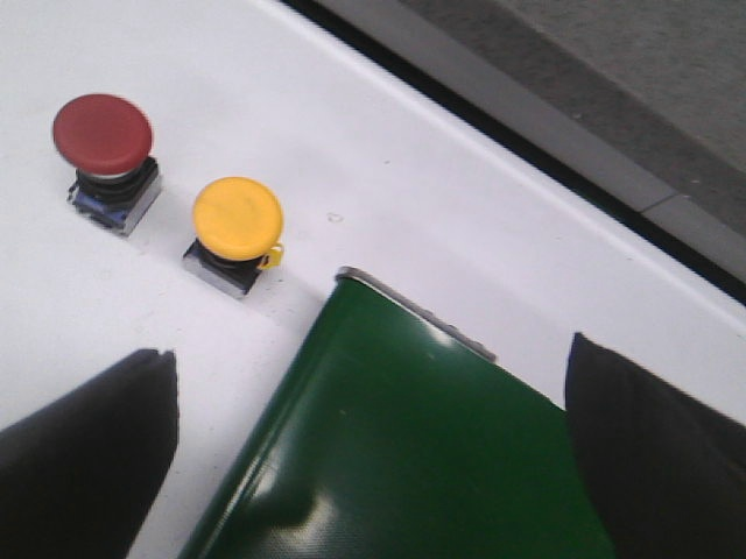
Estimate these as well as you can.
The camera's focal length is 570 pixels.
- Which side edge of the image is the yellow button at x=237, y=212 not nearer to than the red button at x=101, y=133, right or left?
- Left
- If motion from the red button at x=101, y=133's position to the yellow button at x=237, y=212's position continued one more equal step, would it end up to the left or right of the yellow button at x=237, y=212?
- Right
